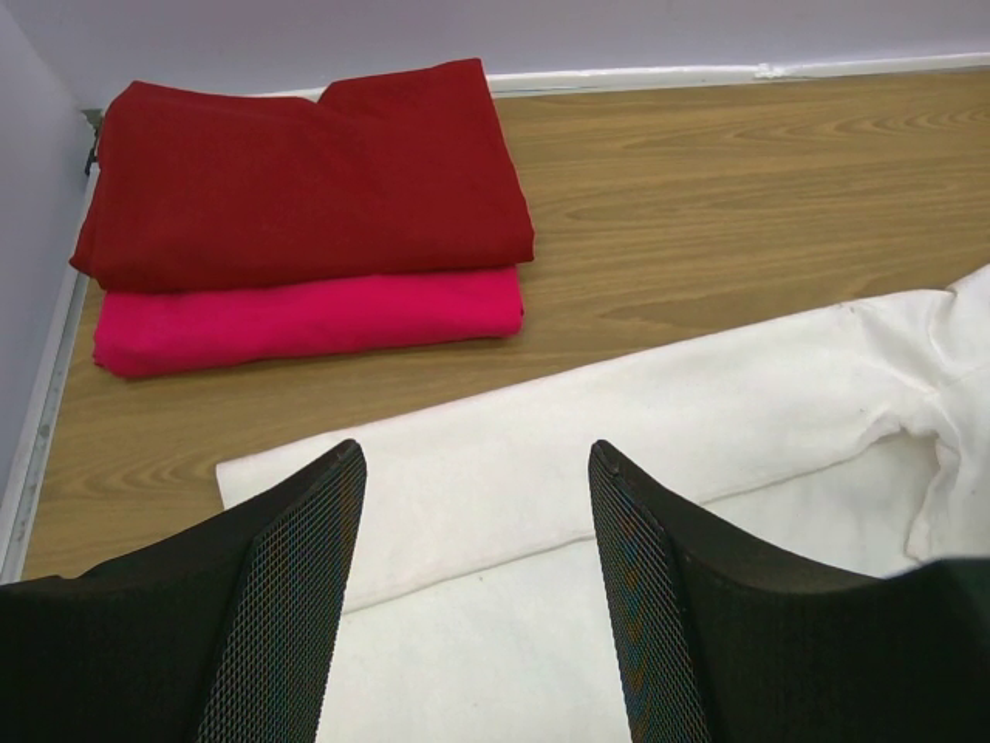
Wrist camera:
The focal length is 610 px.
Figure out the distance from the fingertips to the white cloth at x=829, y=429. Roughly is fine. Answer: Roughly 32 centimetres.
